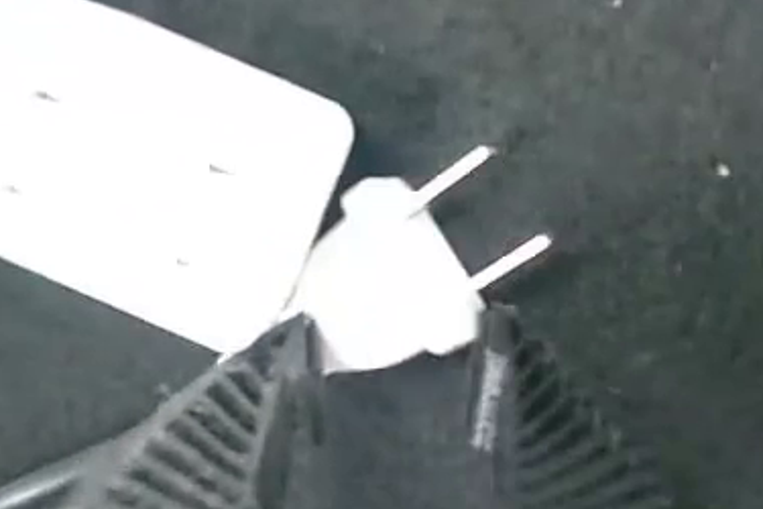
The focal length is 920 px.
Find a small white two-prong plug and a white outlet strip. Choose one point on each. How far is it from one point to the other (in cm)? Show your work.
Small white two-prong plug: at (389, 284), depth: about 11.7 cm
White outlet strip: at (112, 170), depth: about 11.0 cm
Offset across the image: about 3.5 cm
Depth offset = 11.7 - 11.0 = 0.7 cm
Distance = sqrt(offset across the image^2 + depth offset^2) = sqrt(3.5^2 + 0.7^2) = 3.6 cm
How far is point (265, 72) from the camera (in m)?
0.116
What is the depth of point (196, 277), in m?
0.114
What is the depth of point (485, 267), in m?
0.123
